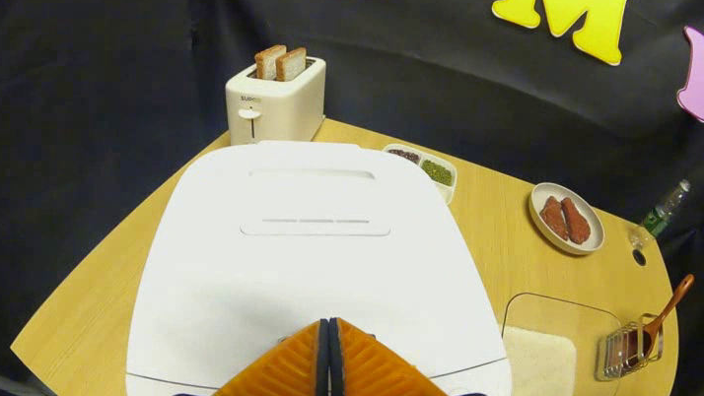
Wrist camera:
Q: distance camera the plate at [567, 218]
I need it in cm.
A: The camera is 51.0 centimetres from the plate at [567, 218].
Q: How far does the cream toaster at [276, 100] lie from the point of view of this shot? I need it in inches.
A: Approximately 16.1 inches.
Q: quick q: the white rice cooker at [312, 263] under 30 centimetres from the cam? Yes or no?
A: yes
